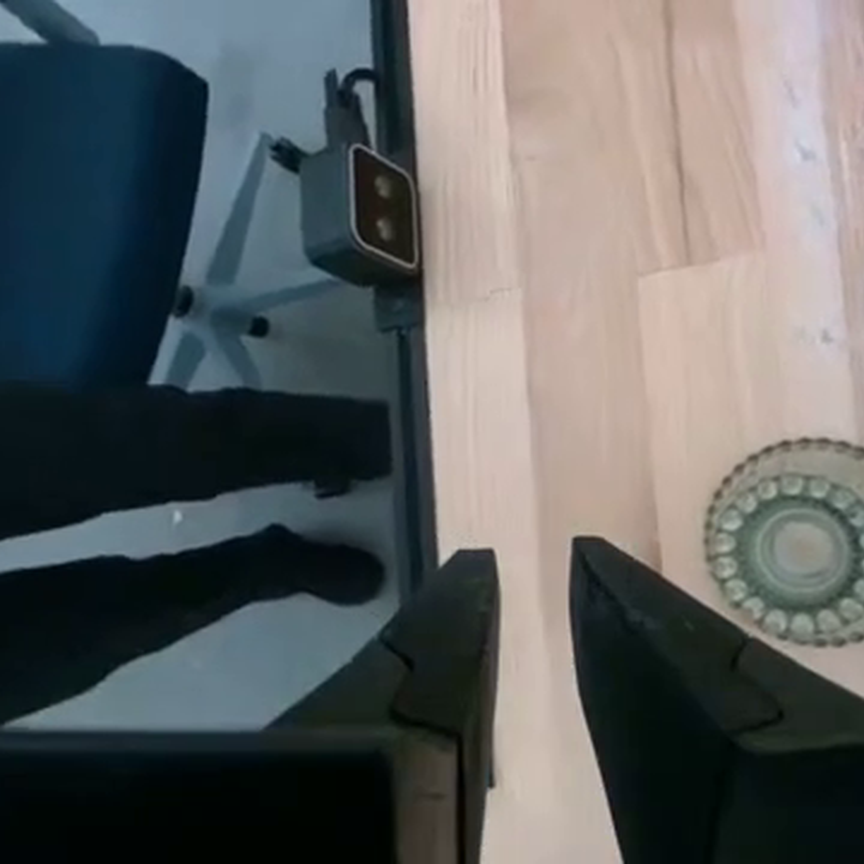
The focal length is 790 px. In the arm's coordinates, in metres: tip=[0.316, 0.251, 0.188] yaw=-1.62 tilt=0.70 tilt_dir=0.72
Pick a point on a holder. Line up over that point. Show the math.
Holder: pixel (814, 541)
Where the gripper would land: (702, 555)
Gap right in the image ≈ 0.027 m
Gap up in the image ≈ 0.003 m
Image right, in the arm's axes = (cos(yaw), sin(yaw)) = (cos(-1.62), sin(-1.62)) = (-0.049, -0.999)
Image up, in the arm's axes = (-sin(yaw), cos(yaw)) = (0.999, -0.049)
Move = gap right × image right + gap up × image up = 0.027 × (-0.049, -0.999) + 0.003 × (0.999, -0.049) = (0.002, -0.027) m
Target = tip + move = (0.316, 0.251) + (0.002, -0.027) = (0.318, 0.224) m
Distance to move = √(0.002² + (-0.027)²) = 0.027 m
Lined up before moving (within 0.02 m)? 0.027 ≥ 0.02, so no
